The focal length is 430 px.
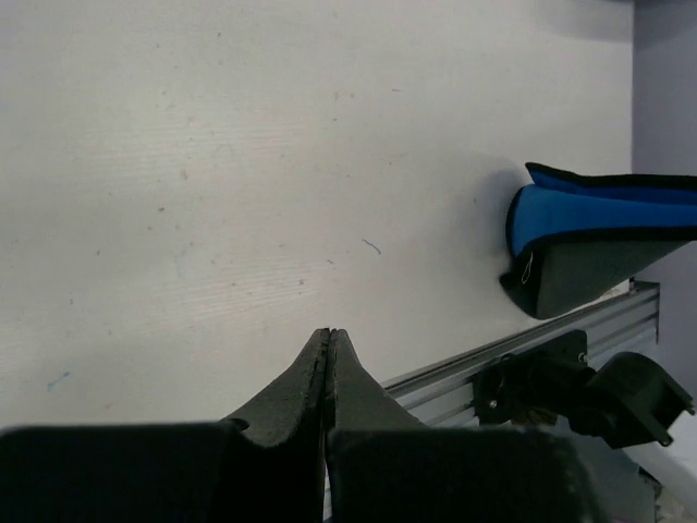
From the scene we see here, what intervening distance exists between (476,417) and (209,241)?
1.153 feet

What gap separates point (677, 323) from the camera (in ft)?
2.11

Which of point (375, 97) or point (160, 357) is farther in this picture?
point (375, 97)

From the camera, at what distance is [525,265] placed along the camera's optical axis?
1.564ft

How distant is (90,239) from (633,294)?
2.265ft

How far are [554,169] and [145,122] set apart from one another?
38.0 centimetres

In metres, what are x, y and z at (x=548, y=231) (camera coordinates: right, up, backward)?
(0.190, 0.033, -0.416)

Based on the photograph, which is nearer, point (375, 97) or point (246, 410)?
point (246, 410)

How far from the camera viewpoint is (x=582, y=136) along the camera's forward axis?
52.9 centimetres

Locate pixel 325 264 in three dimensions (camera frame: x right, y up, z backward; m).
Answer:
(-0.026, 0.001, -0.369)

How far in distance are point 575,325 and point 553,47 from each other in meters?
0.34

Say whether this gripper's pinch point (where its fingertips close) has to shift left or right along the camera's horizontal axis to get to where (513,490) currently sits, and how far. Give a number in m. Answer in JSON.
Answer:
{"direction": "right", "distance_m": 0.020}

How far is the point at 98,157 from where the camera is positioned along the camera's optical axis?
10.89 inches

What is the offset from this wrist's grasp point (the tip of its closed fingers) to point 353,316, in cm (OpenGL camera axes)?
(0.6, -2.3, -24.1)

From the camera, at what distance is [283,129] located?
337 millimetres

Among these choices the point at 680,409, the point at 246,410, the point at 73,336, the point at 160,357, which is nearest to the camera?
the point at 246,410

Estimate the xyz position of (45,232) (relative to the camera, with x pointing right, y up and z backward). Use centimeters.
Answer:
(-19.7, 2.1, -26.7)

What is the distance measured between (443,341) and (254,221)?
237mm

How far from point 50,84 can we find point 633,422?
530mm

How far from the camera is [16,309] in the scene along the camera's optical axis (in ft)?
0.86

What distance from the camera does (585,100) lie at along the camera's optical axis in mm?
524

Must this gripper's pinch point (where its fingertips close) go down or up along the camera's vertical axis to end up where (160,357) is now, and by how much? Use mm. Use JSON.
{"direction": "down", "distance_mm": 44}

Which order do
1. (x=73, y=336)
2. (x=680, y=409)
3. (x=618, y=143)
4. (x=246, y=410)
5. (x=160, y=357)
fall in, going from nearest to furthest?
(x=246, y=410)
(x=73, y=336)
(x=160, y=357)
(x=680, y=409)
(x=618, y=143)

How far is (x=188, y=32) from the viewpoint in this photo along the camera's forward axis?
11.62 inches

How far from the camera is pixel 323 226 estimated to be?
364 millimetres

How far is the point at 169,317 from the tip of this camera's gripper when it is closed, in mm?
207

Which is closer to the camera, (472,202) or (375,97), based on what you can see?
(375,97)
